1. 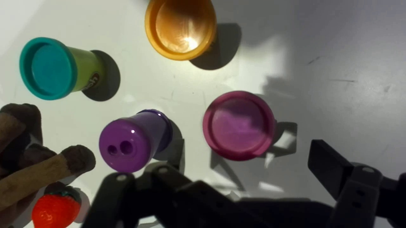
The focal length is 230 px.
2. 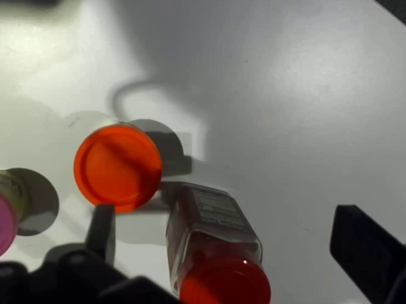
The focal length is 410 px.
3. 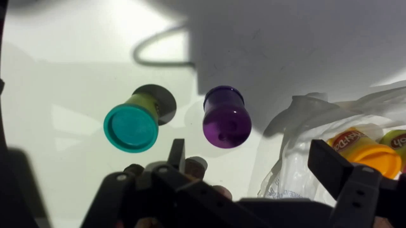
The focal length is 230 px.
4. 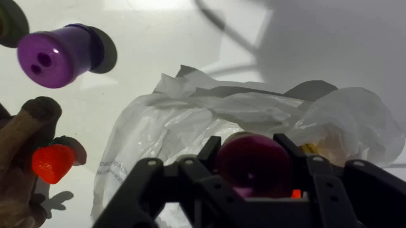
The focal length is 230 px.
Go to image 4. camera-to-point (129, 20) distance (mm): 217
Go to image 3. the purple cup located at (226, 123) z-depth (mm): 210
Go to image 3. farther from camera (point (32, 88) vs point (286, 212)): point (32, 88)
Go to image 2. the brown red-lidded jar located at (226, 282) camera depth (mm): 191
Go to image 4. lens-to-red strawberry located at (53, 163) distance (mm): 266
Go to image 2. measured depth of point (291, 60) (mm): 280
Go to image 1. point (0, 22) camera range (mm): 257
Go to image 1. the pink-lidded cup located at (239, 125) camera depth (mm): 167
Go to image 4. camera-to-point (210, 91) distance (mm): 242
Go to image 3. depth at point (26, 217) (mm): 354
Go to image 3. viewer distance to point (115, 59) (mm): 244
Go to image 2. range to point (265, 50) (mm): 276
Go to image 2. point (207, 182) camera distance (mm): 293
